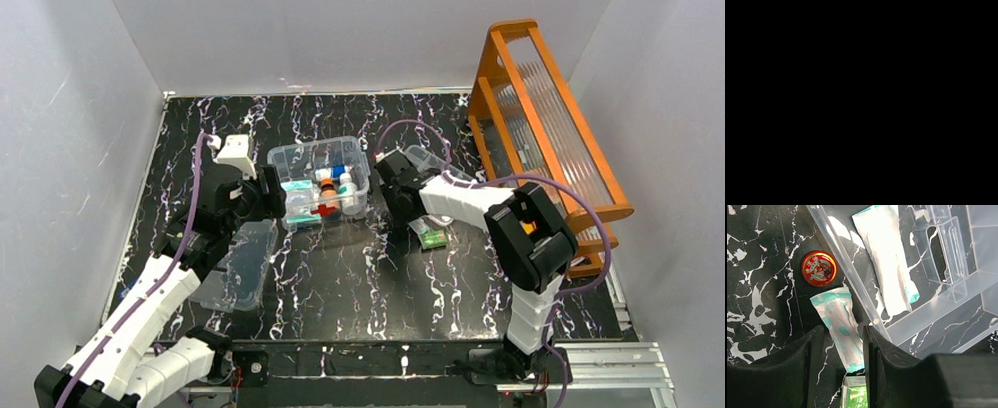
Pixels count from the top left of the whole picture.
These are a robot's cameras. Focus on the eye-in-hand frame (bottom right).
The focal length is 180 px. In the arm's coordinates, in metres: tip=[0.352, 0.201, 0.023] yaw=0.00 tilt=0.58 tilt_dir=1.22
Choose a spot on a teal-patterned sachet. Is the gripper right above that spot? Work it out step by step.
Teal-patterned sachet: pixel (839, 329)
Going straight down, the gripper lands at: (841, 325)
Gap right in the picture ≈ -0.001 m
Gap up in the picture ≈ -0.004 m
Picture right, in the arm's axes = (cos(yaw), sin(yaw)) = (cos(0.00), sin(0.00)) = (1.000, 0.000)
Picture up, in the arm's axes = (-sin(yaw), cos(yaw)) = (0.000, 1.000)
Move = gap right · picture right + gap up · picture up = -0.001 · (1.000, 0.000) + (-0.004) · (0.000, 1.000) = (-0.001, -0.004) m
Goal = tip + move = (0.352, 0.201) + (-0.001, -0.004) = (0.351, 0.197) m
Length of the move = √((-0.001)² + (-0.004)²) = 0.004 m
Lined up (within 0.02 m)? 0.004 < 0.02, so yes
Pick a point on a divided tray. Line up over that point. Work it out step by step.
Divided tray: pixel (975, 243)
Going straight down, the gripper lands at: (841, 325)
Gap right in the picture ≈ 0.128 m
Gap up in the picture ≈ 0.070 m
Picture right, in the arm's axes = (cos(yaw), sin(yaw)) = (cos(0.00), sin(0.00)) = (1.000, 0.000)
Picture up, in the arm's axes = (-sin(yaw), cos(yaw)) = (0.000, 1.000)
Move = gap right · picture right + gap up · picture up = 0.128 · (1.000, 0.000) + 0.070 · (0.000, 1.000) = (0.128, 0.070) m
Goal = tip + move = (0.352, 0.201) + (0.128, 0.070) = (0.480, 0.271) m
Length of the move = √(0.128² + 0.070²) = 0.146 m
Lined up already (within 0.02 m)? 0.146 ≥ 0.02, so no
